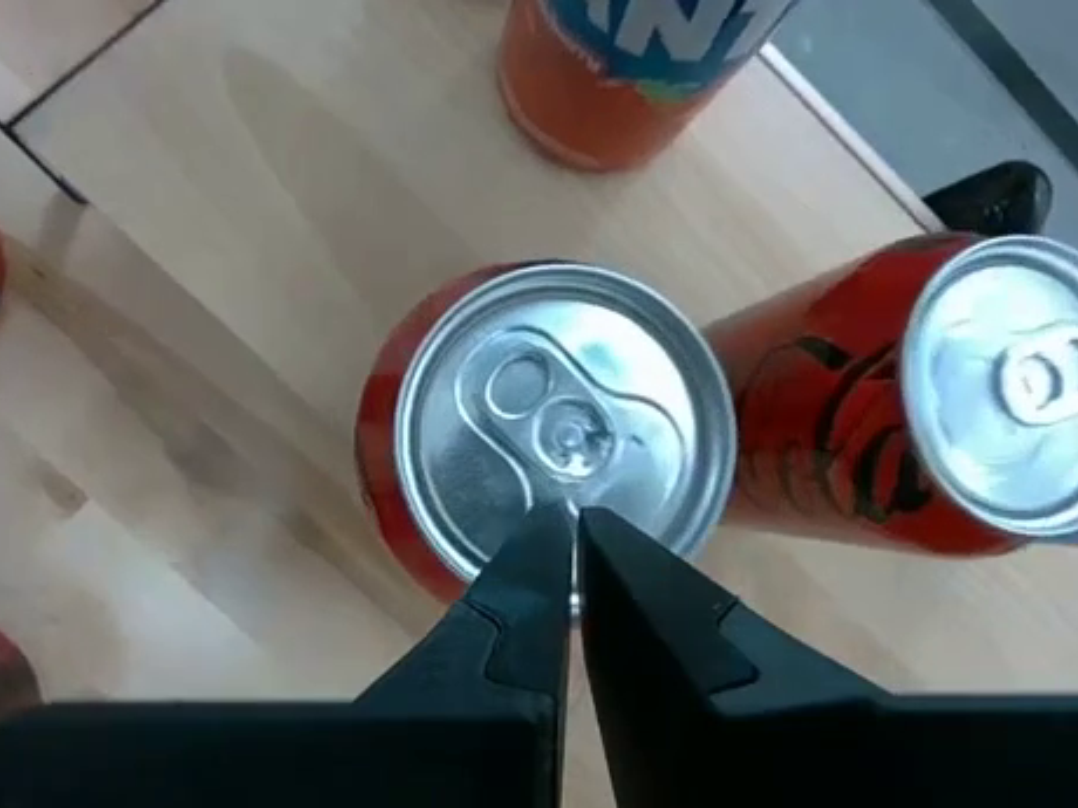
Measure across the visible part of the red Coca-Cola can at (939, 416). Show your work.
Physical span ≈ 5.9 cm
Edge pixels: (921, 238), (954, 553)
Apparent span = √((954 - 921)² + (553 - 238)²) = 317 px
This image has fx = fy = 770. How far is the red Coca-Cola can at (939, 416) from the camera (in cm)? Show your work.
Depth = focal length · physical span / apparent span = 770 · 5.9 / 317 = 14.3 cm
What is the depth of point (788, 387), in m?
0.15
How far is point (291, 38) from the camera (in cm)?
23.7
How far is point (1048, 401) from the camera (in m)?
0.14
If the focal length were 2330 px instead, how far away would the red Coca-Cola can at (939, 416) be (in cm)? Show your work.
Depth = focal length · physical span / apparent span = 2330 · 5.9 / 317 = 43.4 cm
